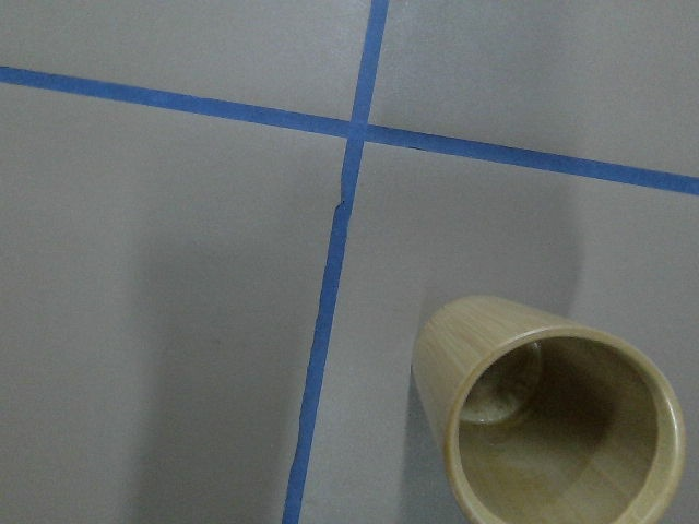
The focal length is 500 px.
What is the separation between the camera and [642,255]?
0.295 m

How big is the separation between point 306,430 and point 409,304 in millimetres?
98

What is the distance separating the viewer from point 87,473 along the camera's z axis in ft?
1.005

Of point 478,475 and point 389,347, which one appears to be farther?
point 389,347

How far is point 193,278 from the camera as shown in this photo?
302 mm

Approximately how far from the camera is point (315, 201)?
0.299 m

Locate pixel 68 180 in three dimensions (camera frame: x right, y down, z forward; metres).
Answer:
(-0.169, -0.048, 0.302)

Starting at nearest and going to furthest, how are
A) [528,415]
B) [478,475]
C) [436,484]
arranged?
1. [478,475]
2. [528,415]
3. [436,484]

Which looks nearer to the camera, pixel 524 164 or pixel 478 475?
pixel 478 475

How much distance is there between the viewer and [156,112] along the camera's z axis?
300mm

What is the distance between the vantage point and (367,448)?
0.993ft

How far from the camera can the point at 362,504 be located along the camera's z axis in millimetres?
304

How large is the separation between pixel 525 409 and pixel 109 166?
0.922ft

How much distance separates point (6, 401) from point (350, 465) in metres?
0.213

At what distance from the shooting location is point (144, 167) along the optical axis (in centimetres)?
30.1

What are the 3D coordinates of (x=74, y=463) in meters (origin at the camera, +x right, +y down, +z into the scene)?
(-0.168, 0.124, 0.306)

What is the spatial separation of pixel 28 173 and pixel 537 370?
321 millimetres

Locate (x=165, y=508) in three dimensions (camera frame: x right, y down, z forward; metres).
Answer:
(-0.113, 0.151, 0.306)

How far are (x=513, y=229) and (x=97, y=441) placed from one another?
0.920 feet

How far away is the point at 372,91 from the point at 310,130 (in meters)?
0.043

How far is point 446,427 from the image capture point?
179 mm

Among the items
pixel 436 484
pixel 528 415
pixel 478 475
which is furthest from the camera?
pixel 436 484
